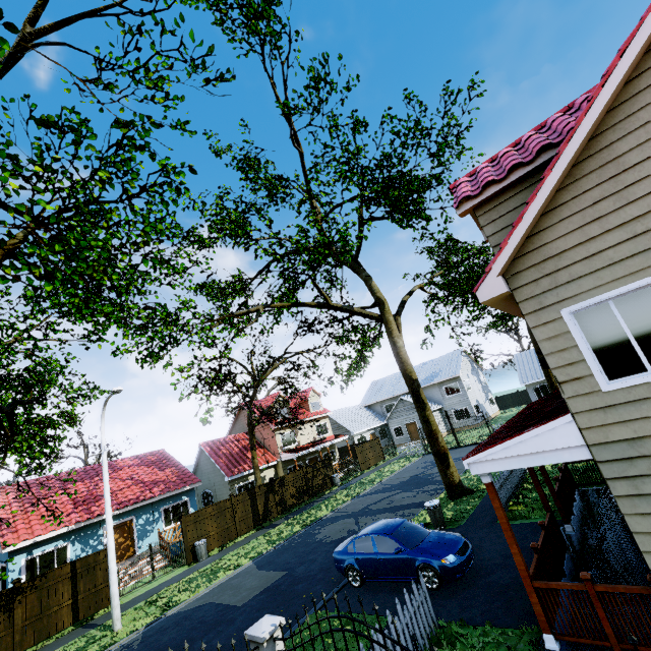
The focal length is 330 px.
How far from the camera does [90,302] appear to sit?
26.2 ft

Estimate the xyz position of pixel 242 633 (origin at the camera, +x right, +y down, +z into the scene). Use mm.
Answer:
(-2507, 9305, 9844)

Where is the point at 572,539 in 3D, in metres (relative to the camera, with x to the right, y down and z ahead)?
(6.36, 5.52, 8.40)

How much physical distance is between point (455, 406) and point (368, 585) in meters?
32.6

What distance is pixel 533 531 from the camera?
405 inches

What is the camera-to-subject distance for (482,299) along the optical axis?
19.6 feet

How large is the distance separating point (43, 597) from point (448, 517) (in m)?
17.5

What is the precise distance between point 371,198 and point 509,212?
14297mm

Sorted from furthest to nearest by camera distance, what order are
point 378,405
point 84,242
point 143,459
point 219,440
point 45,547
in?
point 378,405 → point 219,440 → point 143,459 → point 45,547 → point 84,242

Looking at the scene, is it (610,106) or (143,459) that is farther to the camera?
(143,459)

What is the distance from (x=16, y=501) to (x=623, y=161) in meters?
30.1

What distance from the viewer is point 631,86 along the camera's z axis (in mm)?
5008

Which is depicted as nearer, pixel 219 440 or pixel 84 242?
pixel 84 242

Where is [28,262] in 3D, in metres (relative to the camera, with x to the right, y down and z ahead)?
(-4.04, -0.85, 4.43)

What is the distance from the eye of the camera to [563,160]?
208 inches

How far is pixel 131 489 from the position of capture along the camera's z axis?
22.0 metres

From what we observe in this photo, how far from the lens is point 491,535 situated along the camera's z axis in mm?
10992

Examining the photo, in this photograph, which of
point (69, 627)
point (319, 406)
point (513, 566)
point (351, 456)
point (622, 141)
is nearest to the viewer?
point (622, 141)

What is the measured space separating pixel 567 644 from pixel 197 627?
11.2m

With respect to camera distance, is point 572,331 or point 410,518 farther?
point 410,518

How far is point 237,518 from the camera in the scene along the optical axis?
68.7 feet

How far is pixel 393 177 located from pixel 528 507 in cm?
1703

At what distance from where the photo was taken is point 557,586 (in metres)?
5.41
